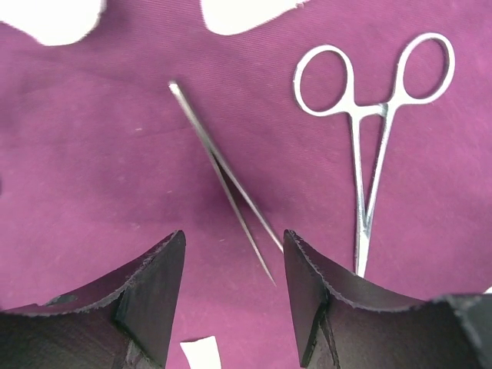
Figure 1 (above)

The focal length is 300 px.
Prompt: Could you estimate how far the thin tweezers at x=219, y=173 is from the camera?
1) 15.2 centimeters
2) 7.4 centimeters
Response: 1)

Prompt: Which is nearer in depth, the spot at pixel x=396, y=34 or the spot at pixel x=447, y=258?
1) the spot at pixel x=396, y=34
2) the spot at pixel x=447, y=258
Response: 1)

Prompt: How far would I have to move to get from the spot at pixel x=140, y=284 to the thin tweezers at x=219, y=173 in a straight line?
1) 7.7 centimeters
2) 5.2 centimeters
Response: 1)

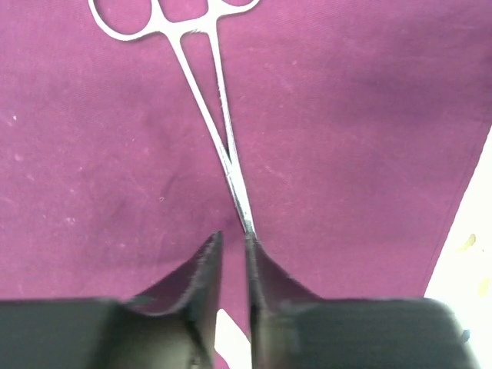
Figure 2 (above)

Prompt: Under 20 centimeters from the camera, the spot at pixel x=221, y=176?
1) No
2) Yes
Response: 2)

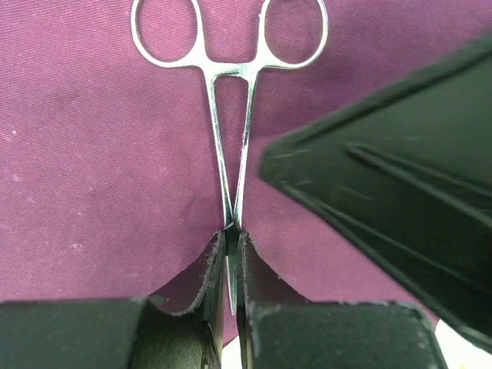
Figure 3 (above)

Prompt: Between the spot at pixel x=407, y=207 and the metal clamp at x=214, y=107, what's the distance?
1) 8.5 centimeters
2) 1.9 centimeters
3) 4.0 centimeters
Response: 1)

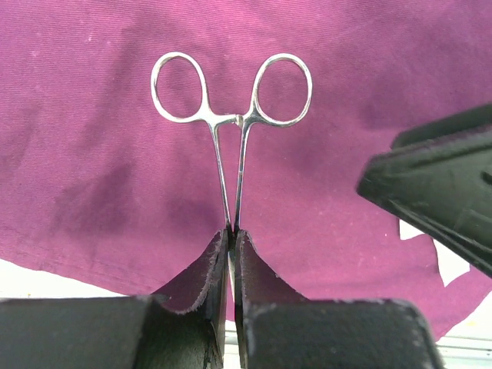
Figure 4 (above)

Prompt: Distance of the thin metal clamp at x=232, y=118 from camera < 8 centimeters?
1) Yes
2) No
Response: 2)

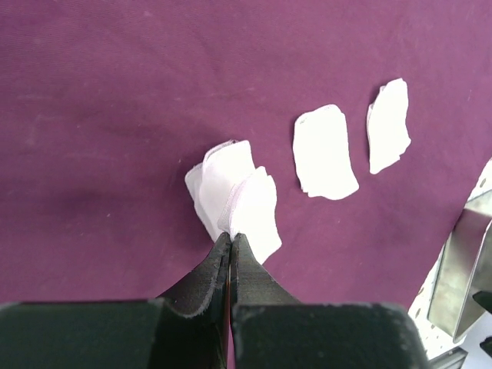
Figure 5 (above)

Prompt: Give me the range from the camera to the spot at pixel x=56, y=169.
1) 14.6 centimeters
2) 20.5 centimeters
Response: 1)

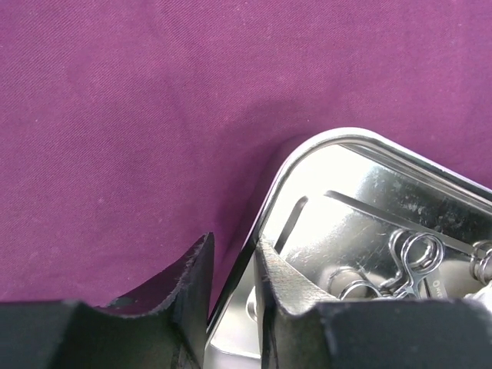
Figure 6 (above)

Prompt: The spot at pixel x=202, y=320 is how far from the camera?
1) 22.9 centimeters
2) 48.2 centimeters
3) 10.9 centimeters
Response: 3)

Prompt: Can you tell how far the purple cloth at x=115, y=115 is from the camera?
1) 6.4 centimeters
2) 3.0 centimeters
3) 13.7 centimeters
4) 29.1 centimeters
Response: 3)

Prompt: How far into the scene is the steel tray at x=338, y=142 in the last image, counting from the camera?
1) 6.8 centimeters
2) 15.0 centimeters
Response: 2)

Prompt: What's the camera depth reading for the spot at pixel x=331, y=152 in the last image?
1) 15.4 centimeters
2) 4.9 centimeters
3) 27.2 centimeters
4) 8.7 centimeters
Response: 1)

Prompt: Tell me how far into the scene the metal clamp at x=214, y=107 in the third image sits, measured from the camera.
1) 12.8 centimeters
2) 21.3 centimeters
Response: 1)

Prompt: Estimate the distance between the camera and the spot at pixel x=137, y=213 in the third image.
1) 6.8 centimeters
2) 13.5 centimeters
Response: 2)

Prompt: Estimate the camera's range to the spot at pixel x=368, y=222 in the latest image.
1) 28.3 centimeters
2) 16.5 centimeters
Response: 2)

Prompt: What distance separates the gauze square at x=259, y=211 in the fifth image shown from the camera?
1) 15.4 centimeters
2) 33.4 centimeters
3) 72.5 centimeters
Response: 1)

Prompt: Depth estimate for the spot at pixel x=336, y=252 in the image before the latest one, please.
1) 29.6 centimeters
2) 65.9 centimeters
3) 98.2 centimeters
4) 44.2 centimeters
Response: 1)

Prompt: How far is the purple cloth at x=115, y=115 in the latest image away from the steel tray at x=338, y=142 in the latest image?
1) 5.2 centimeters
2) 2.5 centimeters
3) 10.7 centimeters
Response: 3)

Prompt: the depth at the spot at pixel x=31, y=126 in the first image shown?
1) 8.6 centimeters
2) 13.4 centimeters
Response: 2)

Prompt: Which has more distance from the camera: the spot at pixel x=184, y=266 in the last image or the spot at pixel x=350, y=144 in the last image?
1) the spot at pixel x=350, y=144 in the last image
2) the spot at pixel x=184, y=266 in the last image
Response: 1)

